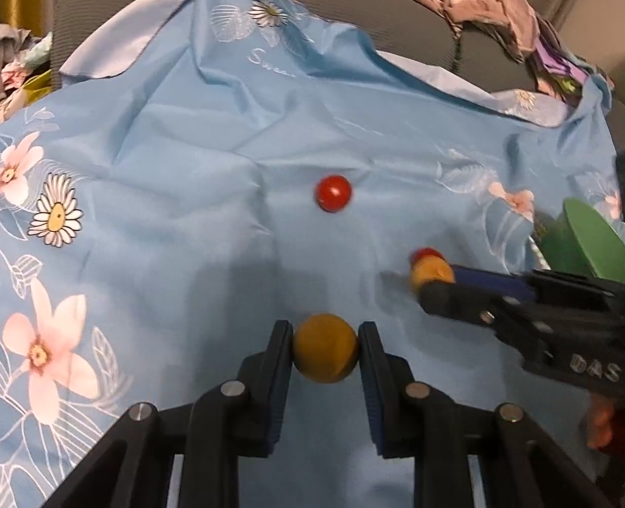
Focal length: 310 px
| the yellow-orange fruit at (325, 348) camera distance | 4 inches. |
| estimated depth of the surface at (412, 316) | 9 inches. |
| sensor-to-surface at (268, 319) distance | 7 inches. |
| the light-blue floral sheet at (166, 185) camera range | 9 inches. |
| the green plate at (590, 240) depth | 9 inches. |
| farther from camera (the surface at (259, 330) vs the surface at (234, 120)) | The surface at (234, 120). |
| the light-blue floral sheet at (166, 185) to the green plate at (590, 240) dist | 16 inches. |
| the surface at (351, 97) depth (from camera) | 17 inches. |
